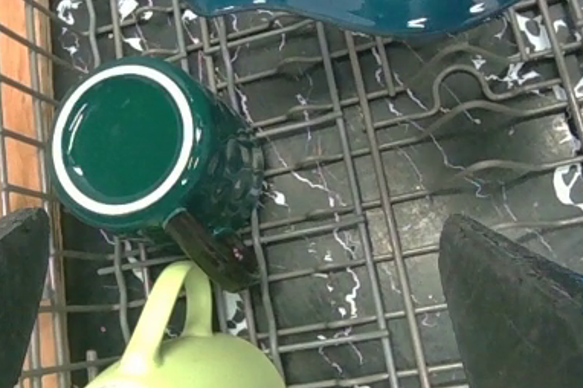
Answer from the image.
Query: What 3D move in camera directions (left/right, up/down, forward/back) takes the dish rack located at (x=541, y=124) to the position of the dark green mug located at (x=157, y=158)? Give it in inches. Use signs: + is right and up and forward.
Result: -7.4, -0.7, -1.8
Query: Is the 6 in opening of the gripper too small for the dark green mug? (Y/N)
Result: N
